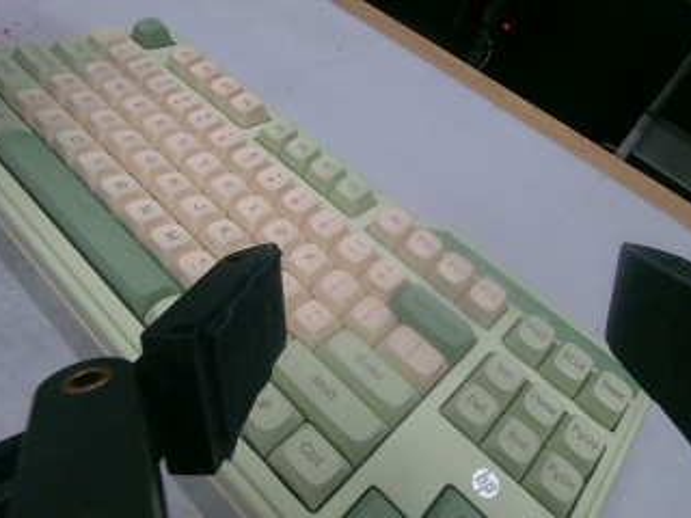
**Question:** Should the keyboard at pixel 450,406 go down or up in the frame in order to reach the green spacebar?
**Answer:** up

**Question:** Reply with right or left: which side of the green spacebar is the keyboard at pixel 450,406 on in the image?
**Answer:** right

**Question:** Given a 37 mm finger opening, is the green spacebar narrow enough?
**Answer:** yes

